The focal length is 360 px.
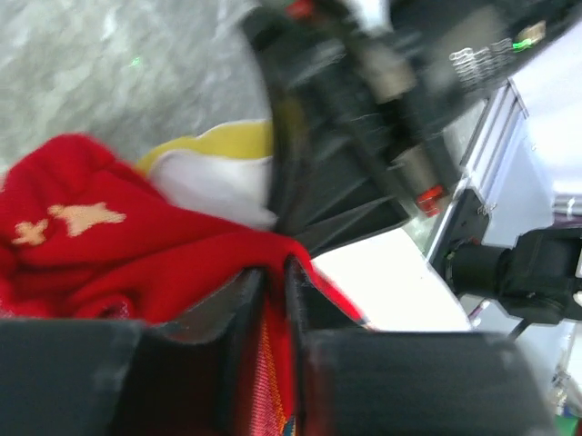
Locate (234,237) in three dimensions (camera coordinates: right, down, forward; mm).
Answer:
(-22, 7, 139)

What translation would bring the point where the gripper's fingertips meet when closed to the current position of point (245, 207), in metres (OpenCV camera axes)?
(-0.015, -0.024, 0.019)

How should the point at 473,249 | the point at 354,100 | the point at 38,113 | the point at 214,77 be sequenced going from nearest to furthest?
the point at 354,100 → the point at 38,113 → the point at 214,77 → the point at 473,249

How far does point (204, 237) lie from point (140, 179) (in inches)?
1.72

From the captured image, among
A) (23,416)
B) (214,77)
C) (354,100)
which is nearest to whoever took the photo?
(23,416)

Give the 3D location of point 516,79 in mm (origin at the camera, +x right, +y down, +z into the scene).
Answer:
(326, -203, 506)

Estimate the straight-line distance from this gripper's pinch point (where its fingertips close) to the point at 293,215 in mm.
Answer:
22

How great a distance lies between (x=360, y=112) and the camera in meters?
0.112

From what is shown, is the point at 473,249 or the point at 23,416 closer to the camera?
the point at 23,416

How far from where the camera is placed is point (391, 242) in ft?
0.773

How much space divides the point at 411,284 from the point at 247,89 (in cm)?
18.5

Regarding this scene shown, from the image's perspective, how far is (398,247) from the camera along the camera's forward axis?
0.240m

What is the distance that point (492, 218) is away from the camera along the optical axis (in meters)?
0.494

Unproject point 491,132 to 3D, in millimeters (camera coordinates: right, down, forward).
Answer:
(278, -122, 487)

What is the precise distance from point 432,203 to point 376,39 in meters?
0.077

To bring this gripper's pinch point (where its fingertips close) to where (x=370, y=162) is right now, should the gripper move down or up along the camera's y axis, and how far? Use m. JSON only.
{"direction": "up", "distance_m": 0.039}

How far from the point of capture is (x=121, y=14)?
21.2cm

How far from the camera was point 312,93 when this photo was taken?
110 millimetres

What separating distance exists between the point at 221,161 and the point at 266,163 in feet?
0.073

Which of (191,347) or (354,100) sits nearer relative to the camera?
(191,347)

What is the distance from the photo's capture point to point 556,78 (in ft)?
1.552

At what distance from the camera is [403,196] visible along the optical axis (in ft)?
0.492

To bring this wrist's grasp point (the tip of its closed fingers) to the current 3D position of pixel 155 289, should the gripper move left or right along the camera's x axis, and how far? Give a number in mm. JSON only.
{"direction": "left", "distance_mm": 43}

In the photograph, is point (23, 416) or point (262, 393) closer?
point (23, 416)

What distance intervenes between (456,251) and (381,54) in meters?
0.374

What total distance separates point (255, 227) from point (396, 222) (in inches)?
2.65

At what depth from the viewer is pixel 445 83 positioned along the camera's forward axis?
115 millimetres
